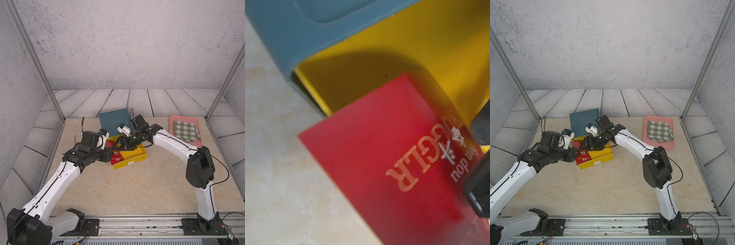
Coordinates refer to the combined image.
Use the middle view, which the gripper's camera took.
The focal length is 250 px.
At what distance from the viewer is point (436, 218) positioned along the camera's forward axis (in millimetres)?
84

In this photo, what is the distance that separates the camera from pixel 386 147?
86 mm

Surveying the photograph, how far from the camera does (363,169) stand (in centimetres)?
7.8

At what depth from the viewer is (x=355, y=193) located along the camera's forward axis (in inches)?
2.92

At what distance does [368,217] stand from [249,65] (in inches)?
11.67

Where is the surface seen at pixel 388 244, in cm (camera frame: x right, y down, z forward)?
(0.6, 3.0, 7.0)

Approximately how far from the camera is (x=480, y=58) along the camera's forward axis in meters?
0.152

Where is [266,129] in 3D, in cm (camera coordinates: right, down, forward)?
(-9.8, 0.6, 31.2)

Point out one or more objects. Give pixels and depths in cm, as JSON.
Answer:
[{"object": "tilted postcards", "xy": [380, 151], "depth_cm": 8.4}]

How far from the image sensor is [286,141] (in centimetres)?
30.8

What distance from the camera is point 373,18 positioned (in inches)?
3.40

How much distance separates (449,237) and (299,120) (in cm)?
25.1

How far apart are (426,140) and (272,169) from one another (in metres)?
0.234

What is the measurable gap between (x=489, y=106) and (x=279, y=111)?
246 mm

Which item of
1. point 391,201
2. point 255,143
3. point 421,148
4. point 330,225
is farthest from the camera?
point 255,143

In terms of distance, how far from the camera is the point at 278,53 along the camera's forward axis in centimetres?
8.5

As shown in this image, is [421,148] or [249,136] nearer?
[421,148]

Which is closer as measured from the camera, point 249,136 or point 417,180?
point 417,180
